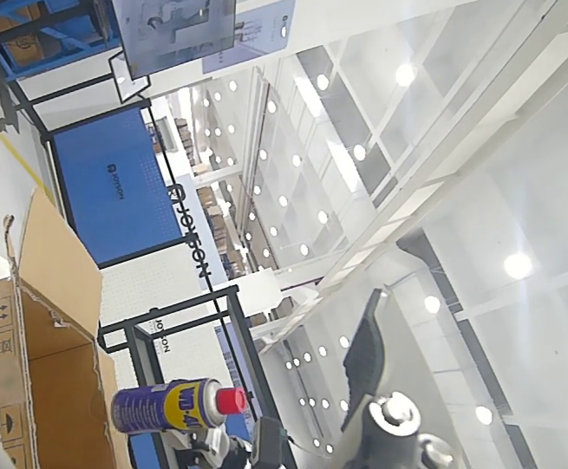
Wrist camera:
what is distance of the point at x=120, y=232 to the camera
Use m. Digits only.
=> 3.57
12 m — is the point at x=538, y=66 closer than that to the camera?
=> yes
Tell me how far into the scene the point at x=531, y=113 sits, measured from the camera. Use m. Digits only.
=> 6.60
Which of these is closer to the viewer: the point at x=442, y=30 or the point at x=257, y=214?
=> point at x=442, y=30
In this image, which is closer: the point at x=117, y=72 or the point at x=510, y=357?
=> point at x=117, y=72
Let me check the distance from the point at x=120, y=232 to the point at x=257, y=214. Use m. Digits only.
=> 3.87
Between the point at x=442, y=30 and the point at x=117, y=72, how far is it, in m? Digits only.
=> 4.49
